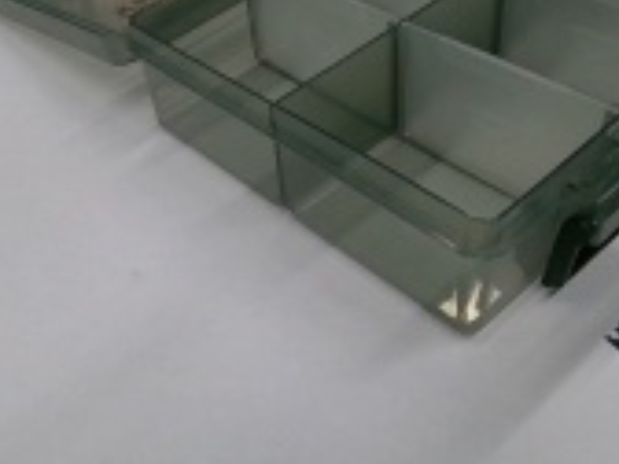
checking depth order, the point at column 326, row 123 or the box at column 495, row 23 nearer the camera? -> The point at column 326, row 123.
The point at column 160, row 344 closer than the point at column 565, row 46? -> Yep.
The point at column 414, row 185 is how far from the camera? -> Estimated at 17.7cm.
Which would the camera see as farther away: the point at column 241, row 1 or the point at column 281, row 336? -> That would be the point at column 241, row 1.
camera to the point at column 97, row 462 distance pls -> About 18.2cm from the camera.
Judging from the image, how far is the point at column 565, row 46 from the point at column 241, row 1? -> Somewhere around 10.1cm.
